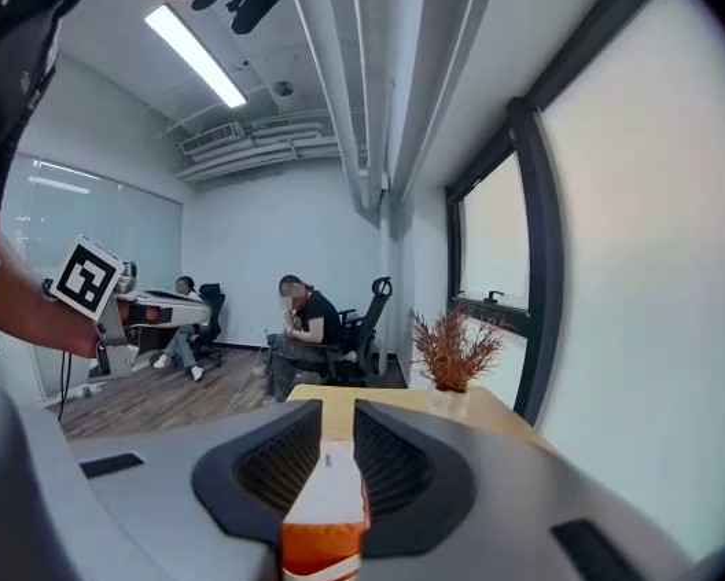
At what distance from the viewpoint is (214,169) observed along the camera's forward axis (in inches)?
91.59

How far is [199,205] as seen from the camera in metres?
2.696

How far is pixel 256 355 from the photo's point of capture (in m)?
2.685

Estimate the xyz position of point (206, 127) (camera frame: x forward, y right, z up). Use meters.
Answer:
(2.098, -2.175, 2.448)

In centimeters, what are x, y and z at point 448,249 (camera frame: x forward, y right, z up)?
(154.3, 65.5, 31.5)

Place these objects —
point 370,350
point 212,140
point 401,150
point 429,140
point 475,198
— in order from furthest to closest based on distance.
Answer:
point 212,140 > point 370,350 > point 401,150 > point 475,198 > point 429,140

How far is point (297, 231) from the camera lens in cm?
269.8

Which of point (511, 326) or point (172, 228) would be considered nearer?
point (511, 326)

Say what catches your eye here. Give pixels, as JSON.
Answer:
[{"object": "tissue pack", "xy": [326, 502]}]

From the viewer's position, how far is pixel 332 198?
2.668 metres

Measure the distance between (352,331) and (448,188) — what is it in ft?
5.066

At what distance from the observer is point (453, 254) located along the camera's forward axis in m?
1.502

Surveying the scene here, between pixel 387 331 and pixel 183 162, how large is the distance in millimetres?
4063

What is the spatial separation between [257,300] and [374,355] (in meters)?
1.824

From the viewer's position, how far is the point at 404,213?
6.826 ft

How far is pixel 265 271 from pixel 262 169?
5.156 ft

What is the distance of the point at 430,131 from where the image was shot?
100.8 centimetres

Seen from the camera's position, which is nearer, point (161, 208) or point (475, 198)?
point (475, 198)
